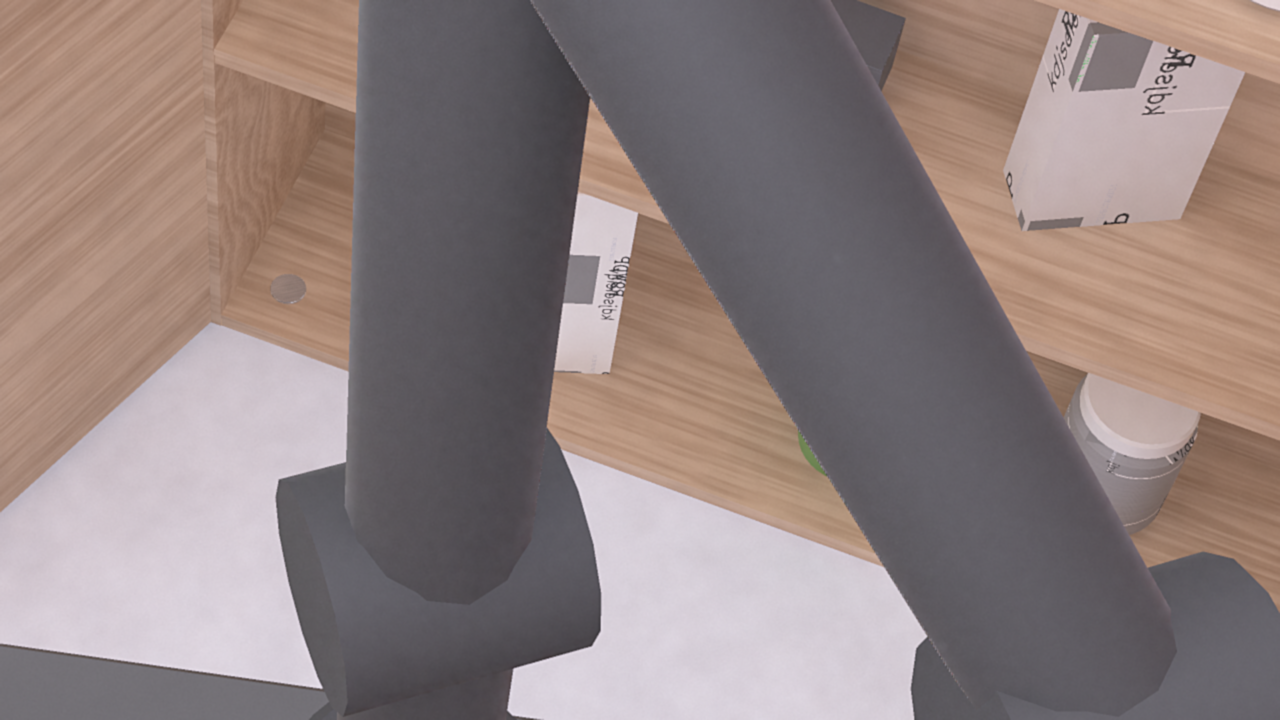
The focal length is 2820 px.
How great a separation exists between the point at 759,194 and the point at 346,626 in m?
0.19

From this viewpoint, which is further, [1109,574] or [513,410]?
[513,410]

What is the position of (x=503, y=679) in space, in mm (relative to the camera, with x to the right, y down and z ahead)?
(-33, 76, 674)

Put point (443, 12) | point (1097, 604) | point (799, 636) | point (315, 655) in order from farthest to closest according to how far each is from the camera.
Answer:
point (799, 636) > point (315, 655) > point (1097, 604) > point (443, 12)

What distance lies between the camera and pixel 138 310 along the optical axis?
168.1 cm

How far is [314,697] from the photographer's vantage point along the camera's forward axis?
0.80 meters

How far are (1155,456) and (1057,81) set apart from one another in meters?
0.30

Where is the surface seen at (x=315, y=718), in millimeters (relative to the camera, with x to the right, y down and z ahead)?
(-88, 97, 762)

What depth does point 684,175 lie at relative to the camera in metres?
0.47

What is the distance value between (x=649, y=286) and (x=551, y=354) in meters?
1.25

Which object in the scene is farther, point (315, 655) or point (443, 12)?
point (315, 655)

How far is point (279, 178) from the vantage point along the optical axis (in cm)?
179.2

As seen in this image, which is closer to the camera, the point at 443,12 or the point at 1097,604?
the point at 443,12

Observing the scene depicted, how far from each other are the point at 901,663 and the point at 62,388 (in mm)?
525

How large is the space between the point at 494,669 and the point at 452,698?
0.072ft

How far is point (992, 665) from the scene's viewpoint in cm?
52.3

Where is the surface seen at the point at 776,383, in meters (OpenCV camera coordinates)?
(0.024, 0.004, 0.496)

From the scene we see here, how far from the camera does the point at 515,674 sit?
166.4 cm

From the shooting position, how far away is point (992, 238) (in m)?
1.54

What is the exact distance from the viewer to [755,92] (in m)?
0.45

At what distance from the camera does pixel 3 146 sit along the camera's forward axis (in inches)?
56.75

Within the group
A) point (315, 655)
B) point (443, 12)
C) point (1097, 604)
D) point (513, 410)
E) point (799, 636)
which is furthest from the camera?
point (799, 636)

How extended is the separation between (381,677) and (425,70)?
7.48 inches
